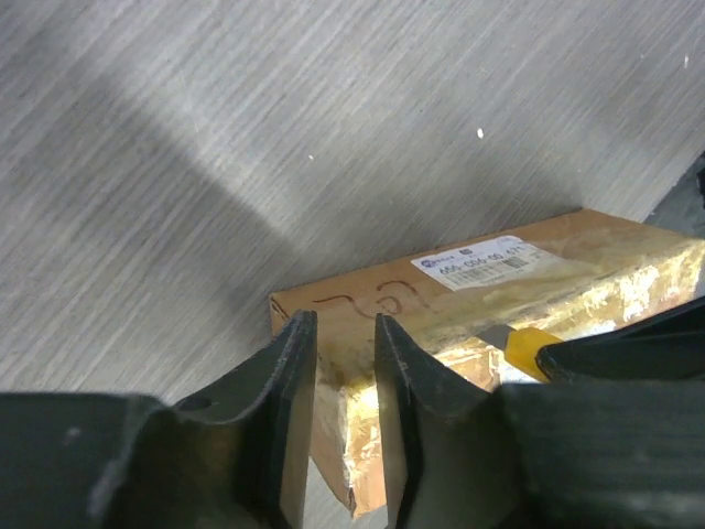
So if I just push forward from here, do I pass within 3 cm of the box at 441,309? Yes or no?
No
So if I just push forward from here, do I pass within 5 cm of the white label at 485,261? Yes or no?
No
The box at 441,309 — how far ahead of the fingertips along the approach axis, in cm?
Approx. 2.0 cm
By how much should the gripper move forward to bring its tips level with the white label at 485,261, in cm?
Approx. 6.2 cm
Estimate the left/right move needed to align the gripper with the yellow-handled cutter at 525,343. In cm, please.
Right: 6.1 cm
